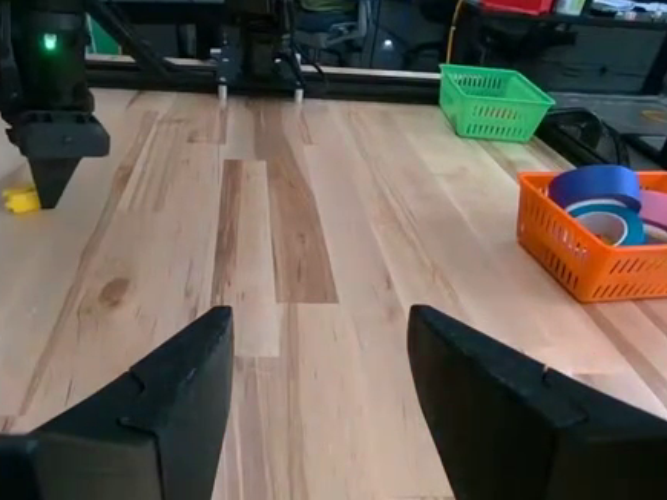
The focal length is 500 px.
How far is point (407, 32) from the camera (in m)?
3.730
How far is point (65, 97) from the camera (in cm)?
36.5
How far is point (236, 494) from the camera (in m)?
0.226
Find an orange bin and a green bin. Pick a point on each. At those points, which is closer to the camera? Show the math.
Orange bin: at (606, 272), depth ≈ 33.5 cm
Green bin: at (494, 103), depth ≈ 59.9 cm
Depths: 33.5 < 59.9
Closer to the camera: orange bin
